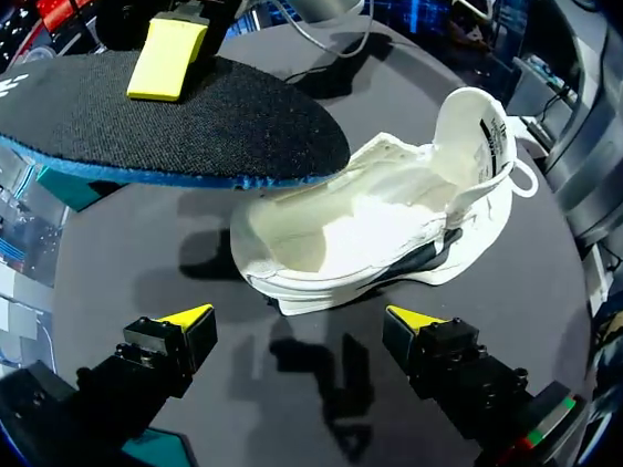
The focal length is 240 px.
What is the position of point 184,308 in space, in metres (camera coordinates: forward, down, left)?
(0.228, 0.085, 0.143)

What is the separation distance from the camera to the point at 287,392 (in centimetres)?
18.5

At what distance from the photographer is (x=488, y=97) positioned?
82mm

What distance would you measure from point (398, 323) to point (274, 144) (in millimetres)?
90

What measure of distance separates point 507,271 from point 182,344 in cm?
30.9

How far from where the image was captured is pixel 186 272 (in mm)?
245

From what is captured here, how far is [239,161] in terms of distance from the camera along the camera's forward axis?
0.066 meters

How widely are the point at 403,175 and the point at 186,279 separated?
25.0 centimetres

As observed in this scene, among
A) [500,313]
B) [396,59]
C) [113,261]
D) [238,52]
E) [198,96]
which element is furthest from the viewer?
[238,52]

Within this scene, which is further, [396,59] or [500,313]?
[396,59]

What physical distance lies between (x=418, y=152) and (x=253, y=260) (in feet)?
0.447

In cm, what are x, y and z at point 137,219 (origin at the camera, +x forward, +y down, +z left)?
(28.7, -1.9, 26.6)

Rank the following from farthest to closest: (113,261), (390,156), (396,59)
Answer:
(396,59), (113,261), (390,156)

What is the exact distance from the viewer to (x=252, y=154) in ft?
0.233

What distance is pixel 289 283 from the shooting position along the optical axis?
0.143 metres

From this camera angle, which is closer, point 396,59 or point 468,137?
point 468,137

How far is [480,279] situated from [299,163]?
0.240m

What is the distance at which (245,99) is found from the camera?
0.085 meters

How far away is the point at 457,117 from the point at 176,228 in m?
0.318

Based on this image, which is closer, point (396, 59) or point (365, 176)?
point (365, 176)

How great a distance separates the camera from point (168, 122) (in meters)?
0.059

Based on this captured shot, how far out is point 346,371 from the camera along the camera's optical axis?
0.190 m

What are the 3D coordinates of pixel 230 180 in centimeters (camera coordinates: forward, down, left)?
(6.3, -1.5, 2.3)
